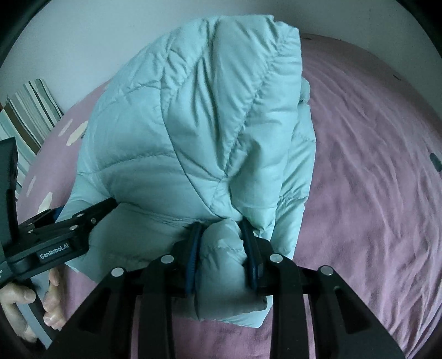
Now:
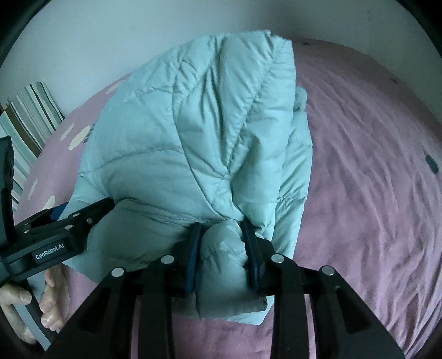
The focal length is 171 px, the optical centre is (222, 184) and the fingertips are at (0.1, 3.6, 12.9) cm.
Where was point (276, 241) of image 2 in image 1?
[276, 241]
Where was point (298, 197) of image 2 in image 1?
[299, 197]
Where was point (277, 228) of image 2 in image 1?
[277, 227]
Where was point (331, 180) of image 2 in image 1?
[334, 175]
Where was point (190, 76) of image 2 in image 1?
[178, 69]
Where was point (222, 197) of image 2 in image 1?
[220, 200]
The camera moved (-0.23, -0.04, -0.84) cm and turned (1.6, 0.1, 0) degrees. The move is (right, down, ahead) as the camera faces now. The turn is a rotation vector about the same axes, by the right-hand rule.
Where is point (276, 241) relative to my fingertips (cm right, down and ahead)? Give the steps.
In image 1: (276, 241)
Lens distortion: small
With the camera's turn undone = (276, 241) rotated by (-1.6, -0.1, 0) degrees = (276, 246)
Parallax in y = 246 - 241 = 5 px, too small to triangulate
Depth ≈ 11.5 cm
Right of the camera ≈ 4.0 cm
Down from the camera ≈ 4.1 cm
Offset = (right, down, depth) - fingertips = (4.0, 4.1, 11.5) - (0.1, 3.6, 12.9) = (3.9, 0.5, -1.4) cm
If I closed now, would that point be between the fingertips? maybe
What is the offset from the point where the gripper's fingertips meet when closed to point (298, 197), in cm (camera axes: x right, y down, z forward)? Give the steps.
In image 1: (299, 197)
Lens distortion: small
With the camera's turn undone = (299, 197) rotated by (-1.6, -0.1, 0) degrees = (299, 202)
Parallax in y = 202 - 197 = 5 px, too small to triangulate
Depth ≈ 12.4 cm
Right of the camera ≈ 6.0 cm
Down from the camera ≈ 1.0 cm
Offset = (right, down, depth) - fingertips = (6.0, 1.0, 12.4) - (0.1, 3.6, 12.9) = (5.9, -2.6, -0.5) cm
If I closed now, would that point be between the fingertips? no
